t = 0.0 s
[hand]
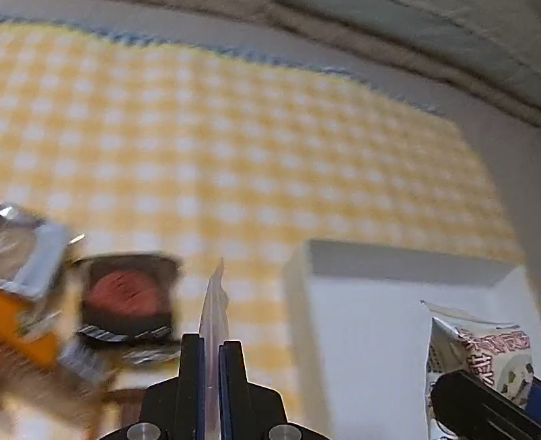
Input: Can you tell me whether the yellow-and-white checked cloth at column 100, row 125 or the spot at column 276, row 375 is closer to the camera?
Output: the spot at column 276, row 375
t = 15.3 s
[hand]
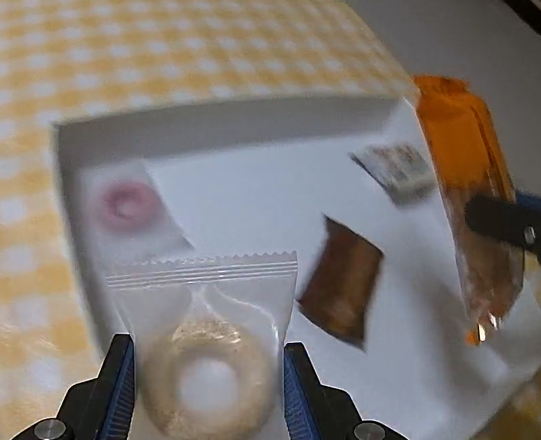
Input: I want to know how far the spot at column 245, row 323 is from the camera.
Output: 12.5 centimetres
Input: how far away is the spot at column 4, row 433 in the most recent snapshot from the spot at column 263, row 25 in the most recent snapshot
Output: 42.7 centimetres
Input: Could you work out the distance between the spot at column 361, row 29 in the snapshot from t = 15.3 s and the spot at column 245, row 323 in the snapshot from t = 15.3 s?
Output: 46.1 centimetres
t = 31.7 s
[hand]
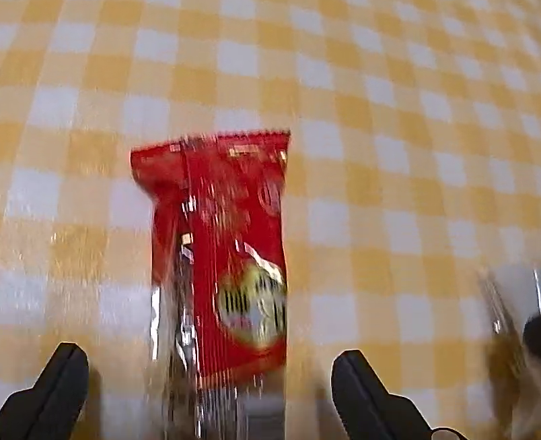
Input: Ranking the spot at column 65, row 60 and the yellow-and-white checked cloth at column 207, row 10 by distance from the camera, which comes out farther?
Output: the yellow-and-white checked cloth at column 207, row 10
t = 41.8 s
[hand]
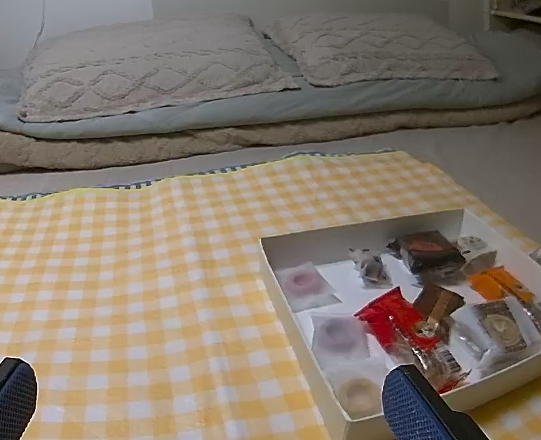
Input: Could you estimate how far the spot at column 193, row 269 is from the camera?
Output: 49.5 centimetres
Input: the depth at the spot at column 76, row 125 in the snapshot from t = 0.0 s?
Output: 40.5 centimetres
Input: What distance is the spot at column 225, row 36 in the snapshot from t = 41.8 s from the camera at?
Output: 108.5 centimetres
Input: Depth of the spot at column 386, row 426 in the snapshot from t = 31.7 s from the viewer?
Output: 8.3 centimetres
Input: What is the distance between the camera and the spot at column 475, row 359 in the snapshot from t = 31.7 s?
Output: 15.4 centimetres
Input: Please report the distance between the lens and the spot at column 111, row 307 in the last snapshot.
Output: 42.4 centimetres
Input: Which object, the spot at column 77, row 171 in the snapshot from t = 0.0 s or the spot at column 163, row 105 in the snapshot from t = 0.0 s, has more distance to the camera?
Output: the spot at column 163, row 105 in the snapshot from t = 0.0 s
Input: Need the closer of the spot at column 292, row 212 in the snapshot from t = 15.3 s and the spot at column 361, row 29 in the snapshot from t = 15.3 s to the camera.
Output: the spot at column 292, row 212 in the snapshot from t = 15.3 s
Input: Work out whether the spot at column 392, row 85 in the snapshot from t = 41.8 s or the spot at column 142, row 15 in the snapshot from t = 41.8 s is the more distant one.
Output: the spot at column 142, row 15 in the snapshot from t = 41.8 s
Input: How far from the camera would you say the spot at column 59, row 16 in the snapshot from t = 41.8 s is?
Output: 110.8 centimetres
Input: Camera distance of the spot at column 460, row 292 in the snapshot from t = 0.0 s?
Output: 46.3 centimetres
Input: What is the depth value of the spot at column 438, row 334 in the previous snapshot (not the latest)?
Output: 15.4 centimetres
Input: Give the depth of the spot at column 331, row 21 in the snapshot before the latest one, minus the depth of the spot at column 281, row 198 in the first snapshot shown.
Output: -25.4 centimetres
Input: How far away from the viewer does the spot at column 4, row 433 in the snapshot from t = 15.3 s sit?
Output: 16.7 centimetres
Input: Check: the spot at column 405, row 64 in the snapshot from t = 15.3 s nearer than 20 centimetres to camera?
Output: nope
